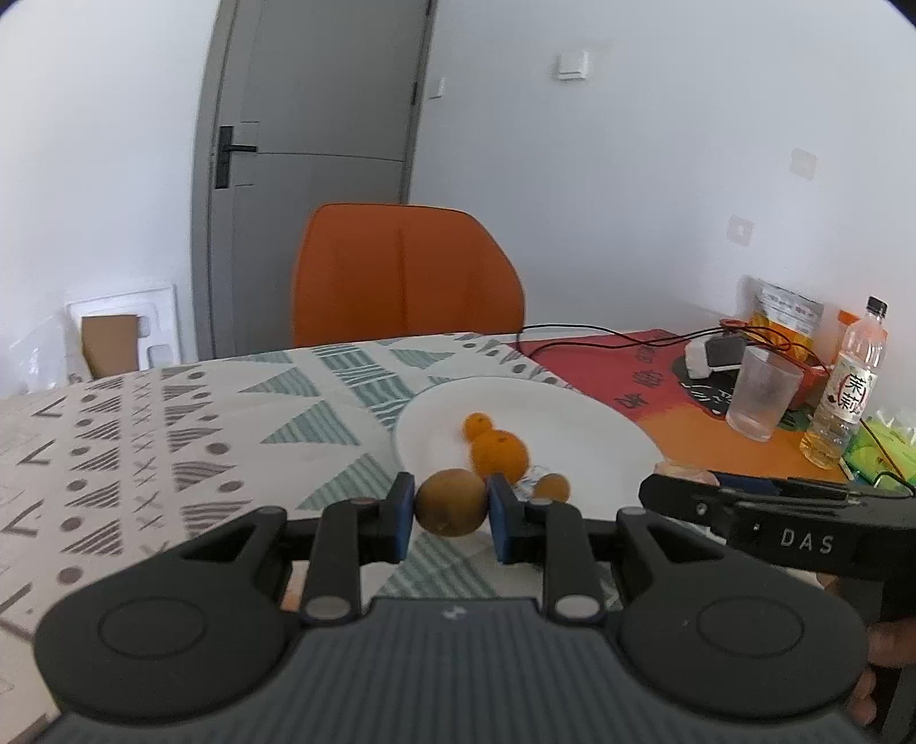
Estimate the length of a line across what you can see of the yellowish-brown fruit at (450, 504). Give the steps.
Real size ~ 2.2 cm
Endpoints: (447, 469), (453, 536)
Size in the image = sqrt((453 - 447)**2 + (536 - 469)**2) = 67 px
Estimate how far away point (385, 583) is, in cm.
21.5
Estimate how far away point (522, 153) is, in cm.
110.6
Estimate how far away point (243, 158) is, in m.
1.23
